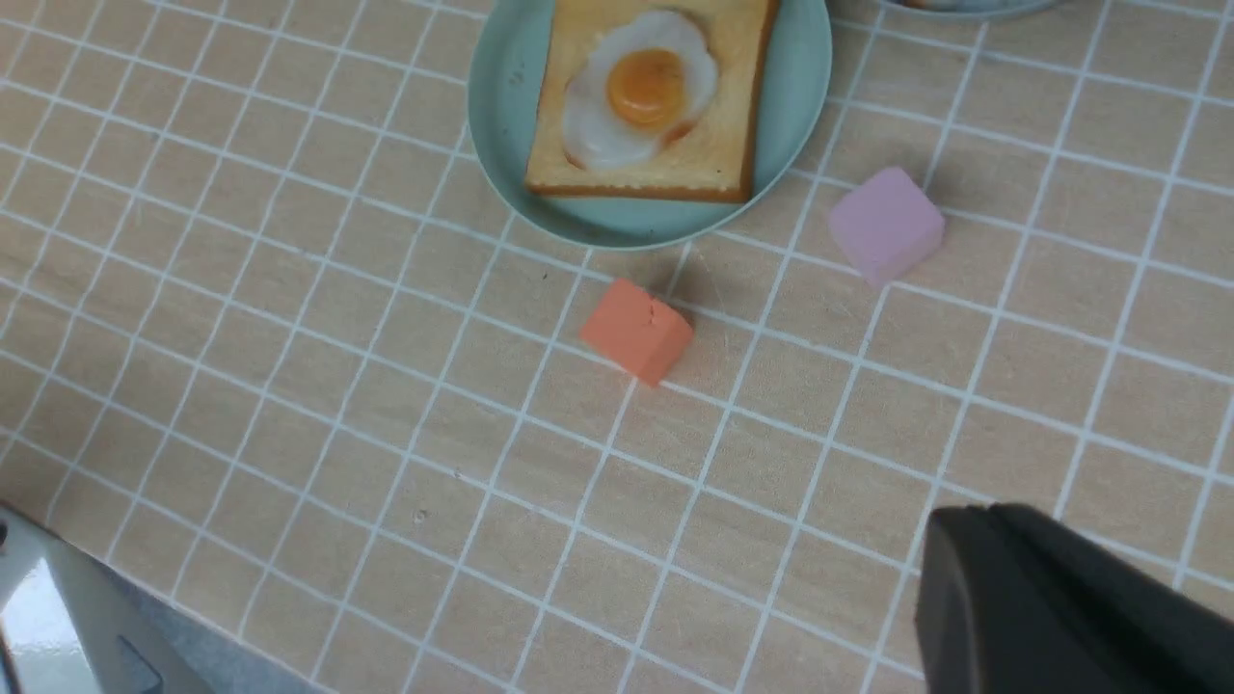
With y measured upward from the image's bottom edge, is the y of the pink cube at (x=884, y=218) greater than the y of the orange cube at (x=636, y=331)? -> yes
Rotate the picture 90 degrees clockwise. Does the pink cube at (x=884, y=218) end up below or above the orange cube at (x=636, y=331)? -> below
If a divider were set up midway between the orange cube at (x=636, y=331) and the pink cube at (x=884, y=218), which compartment would the pink cube at (x=884, y=218) end up in, from the camera's view: right or left? -> right
